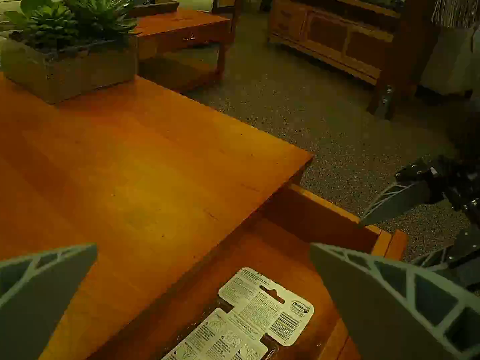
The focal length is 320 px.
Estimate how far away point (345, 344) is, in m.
0.27
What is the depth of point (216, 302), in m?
0.36
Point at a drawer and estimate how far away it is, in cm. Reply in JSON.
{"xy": [287, 16], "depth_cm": 303.8}
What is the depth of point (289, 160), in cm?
47.5
